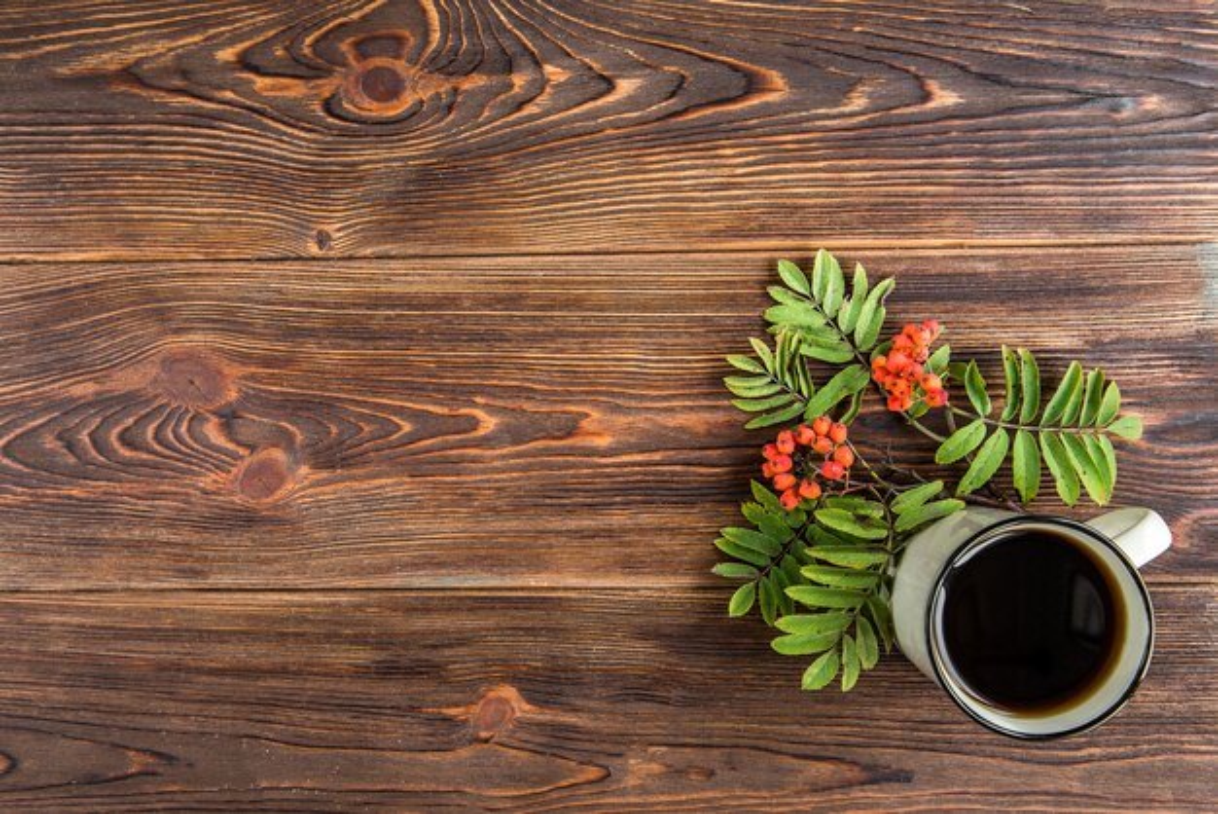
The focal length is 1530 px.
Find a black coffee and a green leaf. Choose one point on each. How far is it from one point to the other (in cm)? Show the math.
Black coffee: pixel (1030, 622), depth ≈ 60.3 cm
Green leaf: pixel (825, 596), depth ≈ 62.7 cm
Gap across the image ≈ 7.7 cm
Depth gap = 62.7 - 60.3 = 2.4 cm
Straight-line distance = √(gap across the image² + depth gap²) = √(7.7² + 2.4²) = 8.1 cm
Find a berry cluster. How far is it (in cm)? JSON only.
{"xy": [806, 460], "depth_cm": 65.2}
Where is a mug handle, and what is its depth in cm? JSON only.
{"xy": [1135, 532], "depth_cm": 59.9}
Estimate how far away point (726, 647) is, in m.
0.673
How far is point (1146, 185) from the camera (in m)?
0.661
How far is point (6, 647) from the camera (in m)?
0.678
